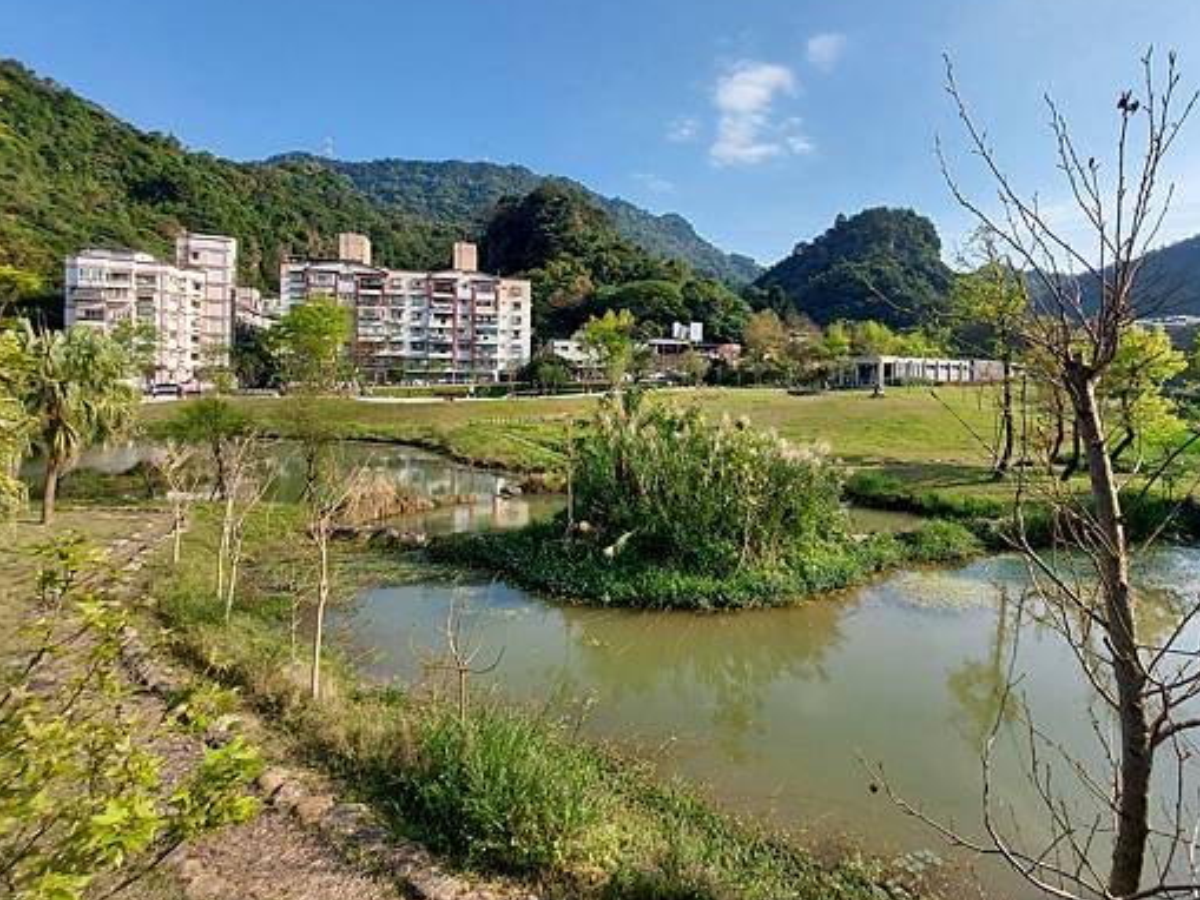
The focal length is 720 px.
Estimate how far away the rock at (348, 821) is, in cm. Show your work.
Edges: (321, 820), (373, 818)
Real span ≈ 33.5 cm
Apparent span = √((373 − 321)² + (820 − 818)²) = 52 px
Distance = focal length × real span ÷ apparent span = 720 × 33.5 ÷ 52 = 463.8 cm
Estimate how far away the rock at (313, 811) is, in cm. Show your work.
Edges: (293, 809), (332, 809)
Real span ≈ 25.6 cm
Apparent span = 332 − 293 = 39 px
Distance = focal length × real span ÷ apparent span = 720 × 25.6 ÷ 39 = 472.6 cm
